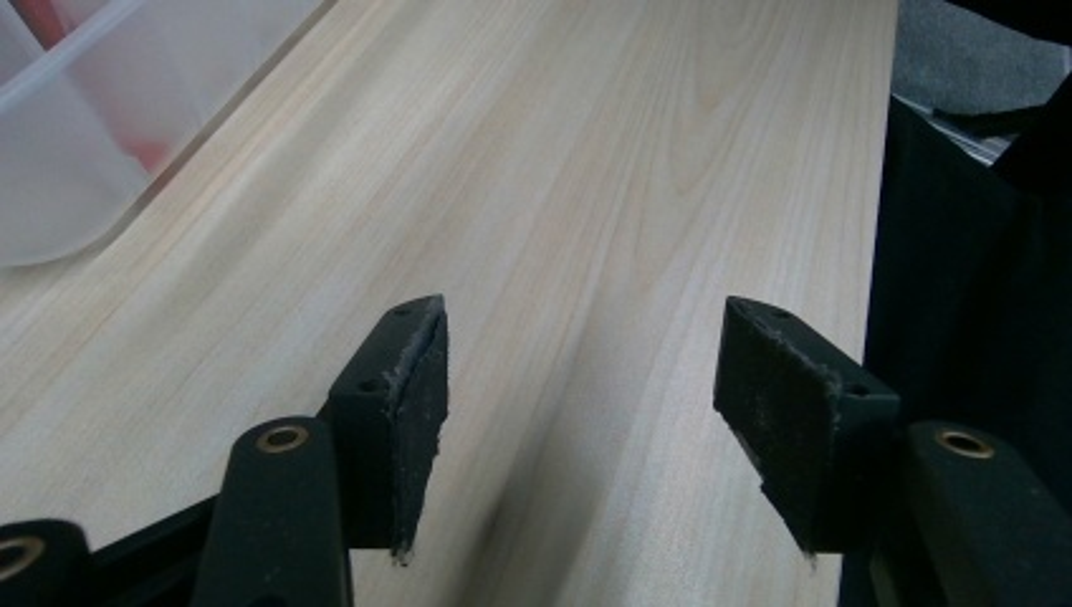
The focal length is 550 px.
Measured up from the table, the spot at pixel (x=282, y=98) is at 0 millimetres.
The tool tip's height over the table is 34 millimetres.
